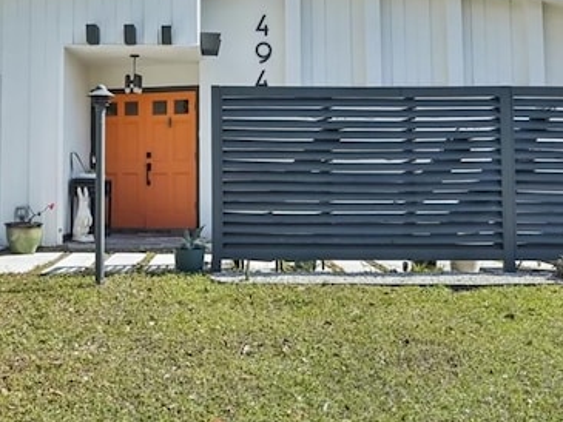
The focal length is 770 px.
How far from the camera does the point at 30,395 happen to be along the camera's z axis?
3.78 m

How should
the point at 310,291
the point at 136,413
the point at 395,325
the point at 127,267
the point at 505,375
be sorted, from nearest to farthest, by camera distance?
the point at 136,413 < the point at 505,375 < the point at 395,325 < the point at 310,291 < the point at 127,267

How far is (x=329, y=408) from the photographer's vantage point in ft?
12.1

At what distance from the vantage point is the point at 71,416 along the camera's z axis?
3.51m

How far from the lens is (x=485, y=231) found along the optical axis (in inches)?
296

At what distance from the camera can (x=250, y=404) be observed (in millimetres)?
3721

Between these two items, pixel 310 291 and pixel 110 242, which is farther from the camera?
pixel 110 242

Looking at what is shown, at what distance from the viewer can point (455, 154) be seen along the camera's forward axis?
7497mm

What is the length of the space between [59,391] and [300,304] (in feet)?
8.12

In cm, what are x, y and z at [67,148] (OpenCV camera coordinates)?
(-289, -85, 1009)

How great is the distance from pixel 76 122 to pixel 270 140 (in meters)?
4.40

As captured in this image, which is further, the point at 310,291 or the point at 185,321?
the point at 310,291

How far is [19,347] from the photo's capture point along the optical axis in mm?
4623

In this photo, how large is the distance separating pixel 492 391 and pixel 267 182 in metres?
3.82

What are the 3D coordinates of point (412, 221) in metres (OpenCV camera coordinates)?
(1.22, 0.06, 7.48)

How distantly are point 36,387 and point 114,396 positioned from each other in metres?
0.44

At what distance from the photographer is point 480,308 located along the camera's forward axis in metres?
5.86

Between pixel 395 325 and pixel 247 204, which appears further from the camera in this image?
pixel 247 204

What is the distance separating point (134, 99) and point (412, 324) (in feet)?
24.2

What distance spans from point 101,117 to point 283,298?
244cm

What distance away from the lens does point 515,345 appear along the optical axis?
4.80 metres

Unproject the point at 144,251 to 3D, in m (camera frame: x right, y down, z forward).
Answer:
(-1.67, 0.46, 9.27)

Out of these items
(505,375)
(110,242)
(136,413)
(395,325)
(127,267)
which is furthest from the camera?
(110,242)
